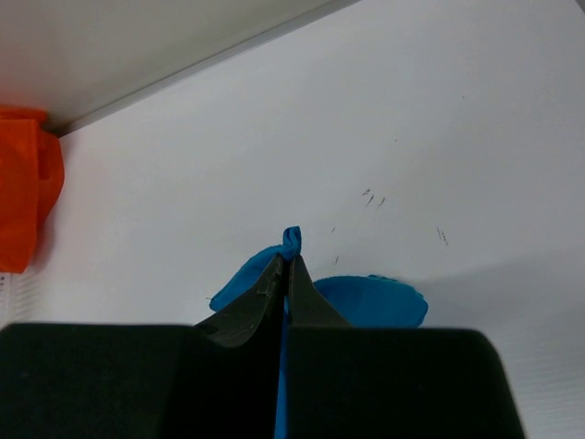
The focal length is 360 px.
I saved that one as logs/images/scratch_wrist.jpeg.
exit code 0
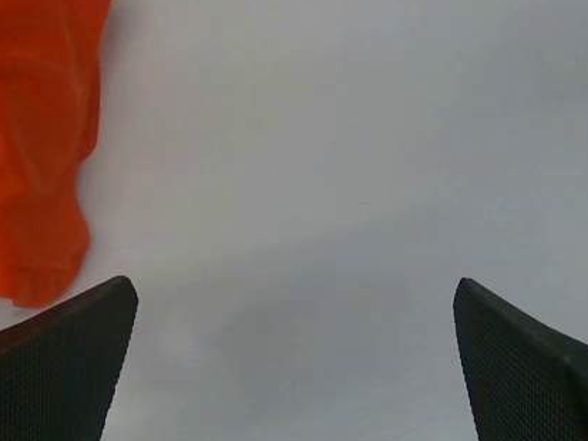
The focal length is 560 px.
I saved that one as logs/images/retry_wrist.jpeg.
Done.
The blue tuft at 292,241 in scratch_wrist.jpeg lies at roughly 154 mm from the camera.
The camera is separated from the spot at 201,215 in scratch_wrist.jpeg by 504 mm.
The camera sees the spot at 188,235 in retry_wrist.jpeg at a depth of 422 mm.
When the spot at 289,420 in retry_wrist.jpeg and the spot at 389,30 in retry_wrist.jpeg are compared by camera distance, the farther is the spot at 389,30 in retry_wrist.jpeg.
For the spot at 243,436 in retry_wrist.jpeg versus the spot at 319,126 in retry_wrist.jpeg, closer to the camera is the spot at 243,436 in retry_wrist.jpeg.
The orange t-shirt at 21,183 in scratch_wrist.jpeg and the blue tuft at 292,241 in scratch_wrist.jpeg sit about 584 mm from each other.
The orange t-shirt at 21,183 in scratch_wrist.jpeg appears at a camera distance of 561 mm.
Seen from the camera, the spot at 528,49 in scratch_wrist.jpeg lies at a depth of 415 mm.
